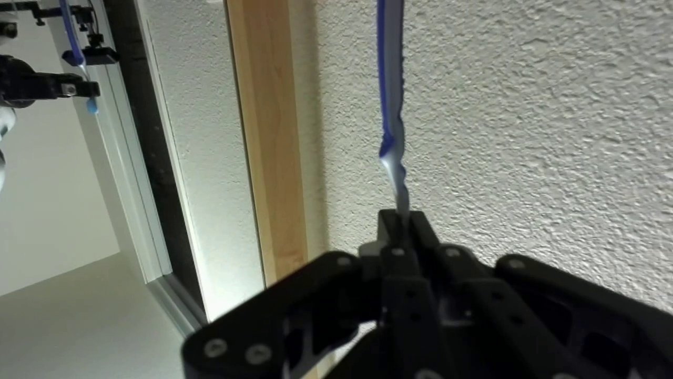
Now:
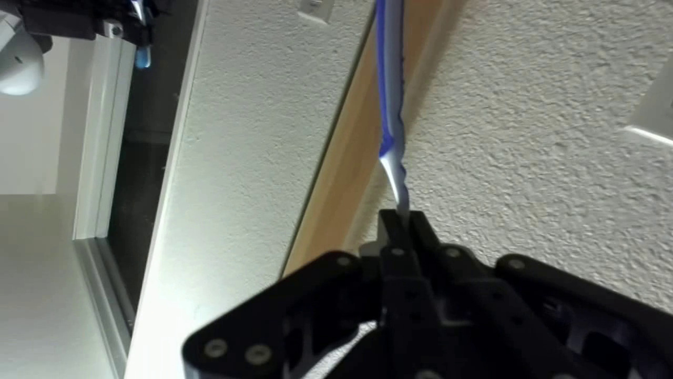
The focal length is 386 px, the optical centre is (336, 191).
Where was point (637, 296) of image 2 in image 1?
[518, 122]
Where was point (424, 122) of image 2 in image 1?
[323, 51]
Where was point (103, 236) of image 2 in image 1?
[169, 272]
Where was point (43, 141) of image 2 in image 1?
[92, 211]
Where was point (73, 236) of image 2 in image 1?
[145, 280]
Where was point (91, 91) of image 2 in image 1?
[108, 153]
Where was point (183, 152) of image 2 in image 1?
[183, 170]
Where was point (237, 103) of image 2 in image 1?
[200, 108]
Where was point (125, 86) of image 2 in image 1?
[133, 136]
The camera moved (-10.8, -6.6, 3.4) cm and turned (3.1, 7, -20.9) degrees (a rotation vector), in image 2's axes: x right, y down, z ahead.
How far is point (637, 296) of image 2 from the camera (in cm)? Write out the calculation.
In image 1: (518, 122)
Lens distortion: small
With the camera's turn undone = (518, 122) rotated by (-3.1, -7, 20.9) degrees = (472, 203)
Parallax in x = 472 - 637 = -165 px
Pixels from centre = 472 - 336 = 136 px
Depth = (focal length * move right - pixels from centre * move ahead) / parallax = (386 * (-10.8) - 136 * 3.4) / (-165) = (-4168.8 - 462.4) / (-165) = -4631.2 / (-165) = 28.1 cm
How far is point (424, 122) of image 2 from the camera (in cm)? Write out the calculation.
In image 1: (323, 51)
Lens distortion: small
With the camera's turn undone = (323, 51) rotated by (-3.1, -7, 20.9) degrees = (324, 69)
Parallax in x = 324 - 424 = -100 px
Pixels from centre = 324 - 336 = -12 px
Depth = (focal length * move right - pixels from centre * move ahead) / parallax = (386 * (-10.8) - (-12) * 3.4) / (-100) = (-4168.8 - (-40.8)) / (-100) = -4128 / (-100) = 41.3 cm
